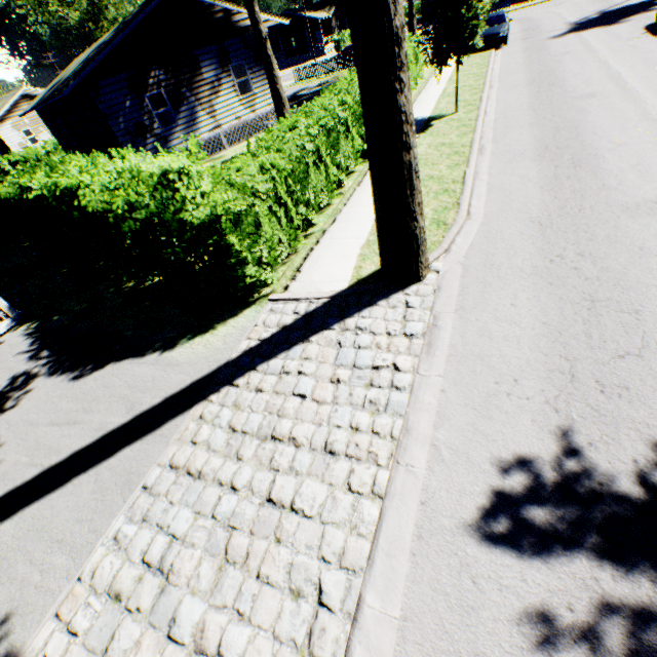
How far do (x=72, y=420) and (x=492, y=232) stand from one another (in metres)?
8.76

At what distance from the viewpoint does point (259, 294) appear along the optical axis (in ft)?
23.2

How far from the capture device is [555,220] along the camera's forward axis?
21.6ft

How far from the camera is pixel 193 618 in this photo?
3.23 m

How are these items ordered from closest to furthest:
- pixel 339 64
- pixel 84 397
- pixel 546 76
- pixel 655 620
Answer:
pixel 655 620
pixel 84 397
pixel 546 76
pixel 339 64

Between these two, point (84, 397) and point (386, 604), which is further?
point (84, 397)

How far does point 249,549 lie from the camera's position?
354cm

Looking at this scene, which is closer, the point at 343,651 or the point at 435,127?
the point at 343,651

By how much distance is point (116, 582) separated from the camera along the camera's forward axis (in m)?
3.69

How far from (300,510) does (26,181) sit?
995 centimetres

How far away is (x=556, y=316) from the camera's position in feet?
15.9

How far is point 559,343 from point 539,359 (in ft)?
1.39

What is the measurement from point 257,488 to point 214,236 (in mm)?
4311

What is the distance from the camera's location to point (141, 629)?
329 cm

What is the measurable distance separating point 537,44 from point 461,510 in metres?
26.8

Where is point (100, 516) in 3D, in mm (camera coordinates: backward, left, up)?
(-4348, 3023, -2493)

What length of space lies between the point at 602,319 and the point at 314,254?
5.48 m

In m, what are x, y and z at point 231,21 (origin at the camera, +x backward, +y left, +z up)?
(-17.00, 5.02, 15.91)

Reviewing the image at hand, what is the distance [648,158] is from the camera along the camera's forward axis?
740cm

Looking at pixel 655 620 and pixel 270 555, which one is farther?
pixel 270 555

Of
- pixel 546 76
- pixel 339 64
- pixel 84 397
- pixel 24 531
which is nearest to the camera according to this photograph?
pixel 24 531

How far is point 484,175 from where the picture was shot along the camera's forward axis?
884cm

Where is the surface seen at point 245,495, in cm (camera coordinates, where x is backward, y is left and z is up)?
(-400, 101, -203)
